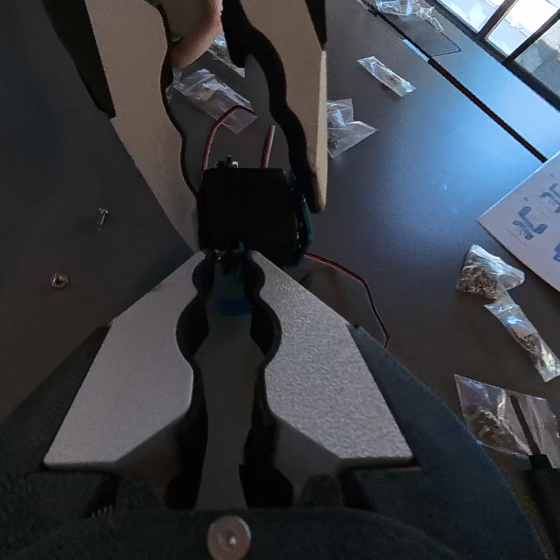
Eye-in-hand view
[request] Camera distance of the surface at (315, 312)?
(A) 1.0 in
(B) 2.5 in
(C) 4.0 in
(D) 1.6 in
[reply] C
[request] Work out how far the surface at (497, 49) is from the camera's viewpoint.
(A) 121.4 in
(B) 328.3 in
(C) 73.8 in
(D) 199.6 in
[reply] A
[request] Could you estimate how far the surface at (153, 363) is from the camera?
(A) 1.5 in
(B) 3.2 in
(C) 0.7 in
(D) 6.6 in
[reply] B
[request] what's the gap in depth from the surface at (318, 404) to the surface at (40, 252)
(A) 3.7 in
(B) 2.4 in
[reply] A
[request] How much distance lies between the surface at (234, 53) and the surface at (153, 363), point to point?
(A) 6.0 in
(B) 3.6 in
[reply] A
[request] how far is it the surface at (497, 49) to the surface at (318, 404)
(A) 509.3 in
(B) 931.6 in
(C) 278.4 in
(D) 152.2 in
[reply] D
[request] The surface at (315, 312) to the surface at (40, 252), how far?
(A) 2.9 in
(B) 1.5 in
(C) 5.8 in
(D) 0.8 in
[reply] C
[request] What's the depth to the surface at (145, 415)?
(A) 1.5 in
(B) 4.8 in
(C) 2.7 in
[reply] C
